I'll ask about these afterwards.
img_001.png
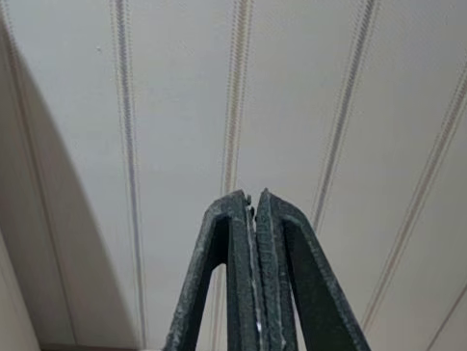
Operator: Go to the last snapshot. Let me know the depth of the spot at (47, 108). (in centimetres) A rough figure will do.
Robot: about 71 centimeters
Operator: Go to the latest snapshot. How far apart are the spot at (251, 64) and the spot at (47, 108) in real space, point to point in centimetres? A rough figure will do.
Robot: about 24 centimeters
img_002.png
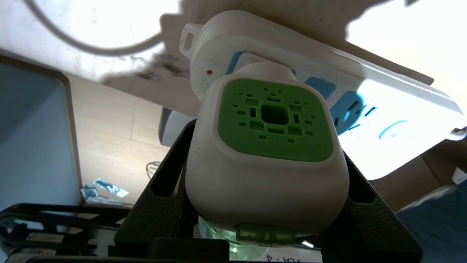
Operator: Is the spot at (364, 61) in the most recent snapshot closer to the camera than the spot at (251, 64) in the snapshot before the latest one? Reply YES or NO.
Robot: YES
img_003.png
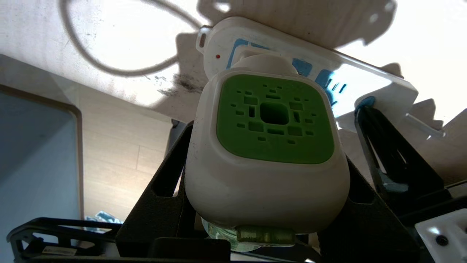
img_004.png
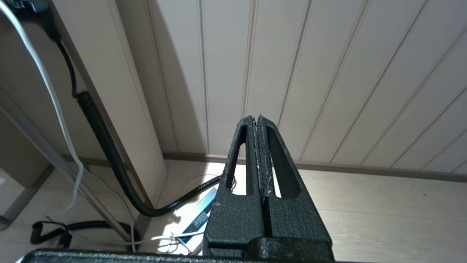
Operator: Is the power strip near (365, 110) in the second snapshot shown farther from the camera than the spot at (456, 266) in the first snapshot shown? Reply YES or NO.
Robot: NO
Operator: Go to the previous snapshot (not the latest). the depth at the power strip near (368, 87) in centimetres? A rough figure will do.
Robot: about 20 centimeters
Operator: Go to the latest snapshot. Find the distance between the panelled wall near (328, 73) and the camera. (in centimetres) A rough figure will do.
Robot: about 62 centimeters
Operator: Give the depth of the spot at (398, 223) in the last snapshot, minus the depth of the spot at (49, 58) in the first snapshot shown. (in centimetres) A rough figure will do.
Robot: 14 centimeters
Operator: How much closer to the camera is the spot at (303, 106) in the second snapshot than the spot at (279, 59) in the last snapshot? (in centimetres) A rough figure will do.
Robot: 52 centimeters
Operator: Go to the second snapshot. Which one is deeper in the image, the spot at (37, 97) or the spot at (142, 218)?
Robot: the spot at (37, 97)
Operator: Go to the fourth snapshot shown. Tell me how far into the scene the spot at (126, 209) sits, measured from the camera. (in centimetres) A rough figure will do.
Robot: about 84 centimeters
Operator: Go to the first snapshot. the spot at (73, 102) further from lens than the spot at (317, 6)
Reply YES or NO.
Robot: YES
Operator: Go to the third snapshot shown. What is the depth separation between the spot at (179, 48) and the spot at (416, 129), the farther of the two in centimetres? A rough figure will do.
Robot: about 4 centimeters
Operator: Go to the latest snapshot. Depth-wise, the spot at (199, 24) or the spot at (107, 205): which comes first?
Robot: the spot at (199, 24)
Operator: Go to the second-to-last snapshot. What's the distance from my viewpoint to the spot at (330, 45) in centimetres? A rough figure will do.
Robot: about 19 centimeters
